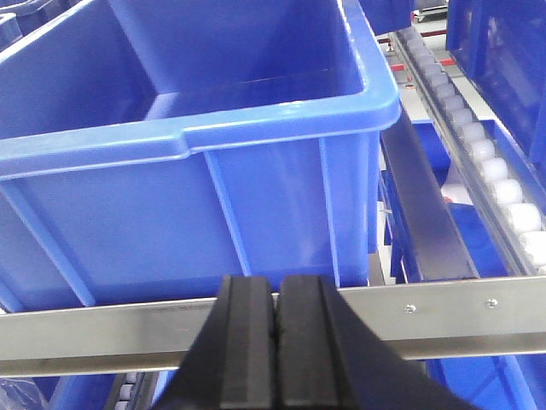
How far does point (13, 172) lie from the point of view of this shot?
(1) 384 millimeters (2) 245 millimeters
2
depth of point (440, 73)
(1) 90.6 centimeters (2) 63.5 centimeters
2
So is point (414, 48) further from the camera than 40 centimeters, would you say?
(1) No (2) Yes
2
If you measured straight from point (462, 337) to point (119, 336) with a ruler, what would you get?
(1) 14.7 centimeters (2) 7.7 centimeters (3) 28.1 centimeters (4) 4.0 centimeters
3
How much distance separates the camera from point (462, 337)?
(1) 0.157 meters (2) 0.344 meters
2
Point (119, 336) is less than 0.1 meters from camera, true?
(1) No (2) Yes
1
